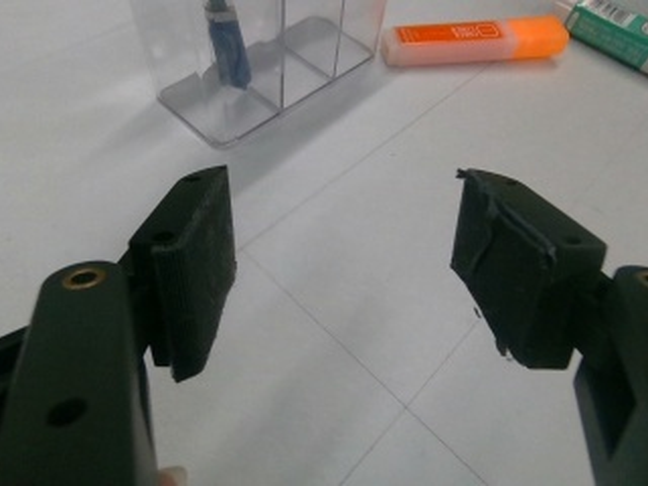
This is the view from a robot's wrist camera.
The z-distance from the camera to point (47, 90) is 23.7 cm.
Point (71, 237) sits 18.7 cm from the camera.
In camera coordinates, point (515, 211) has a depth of 9.1 cm.
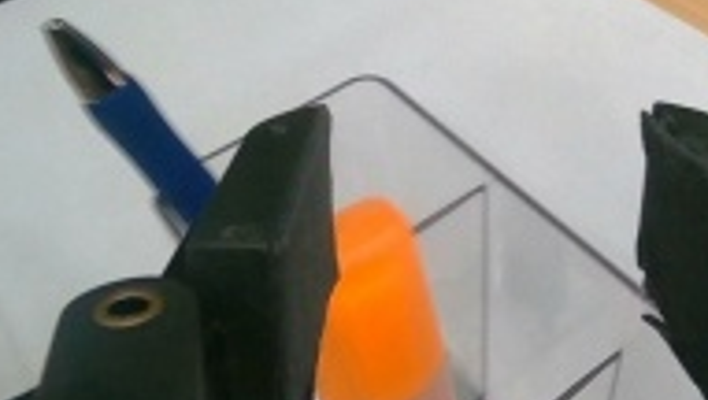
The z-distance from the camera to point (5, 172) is 33.6 cm.
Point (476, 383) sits 23.4 cm from the camera.
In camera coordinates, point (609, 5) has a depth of 36.4 cm.
